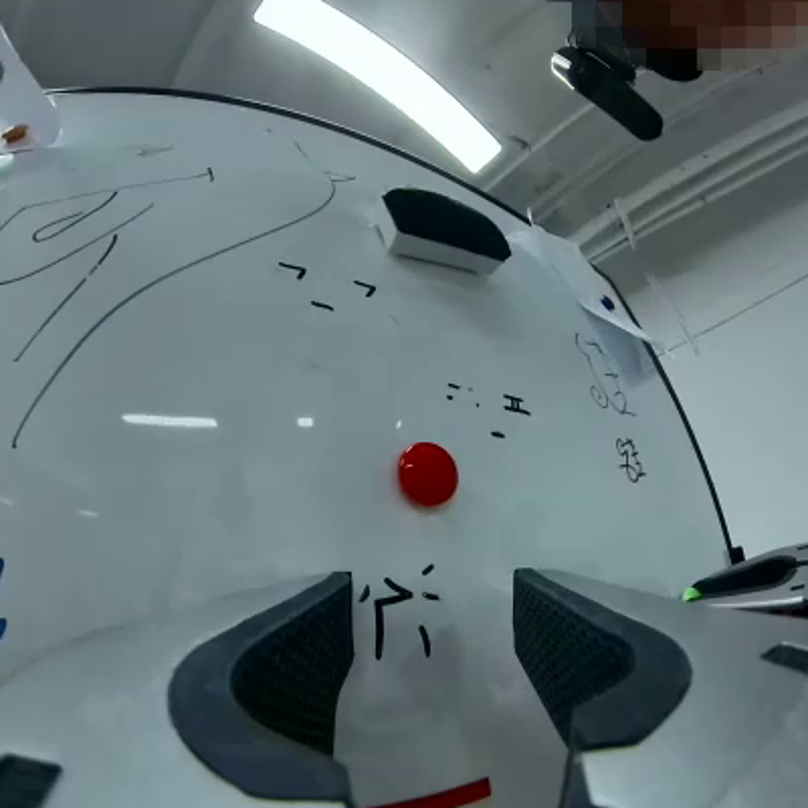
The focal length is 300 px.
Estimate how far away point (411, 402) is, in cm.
15.9
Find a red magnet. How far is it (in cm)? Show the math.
Position in the image: (425, 467)
Opposite edges: (428, 443), (428, 506)
Apparent span = 506 - 443 = 63 px
True span: about 2.9 cm
Depth = focal length * true span / apparent span = 300 * 2.9 / 63 = 13.8 cm
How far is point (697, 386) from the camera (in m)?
1.477
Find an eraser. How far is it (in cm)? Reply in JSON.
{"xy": [425, 227], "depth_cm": 20.3}
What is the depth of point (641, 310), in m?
1.788
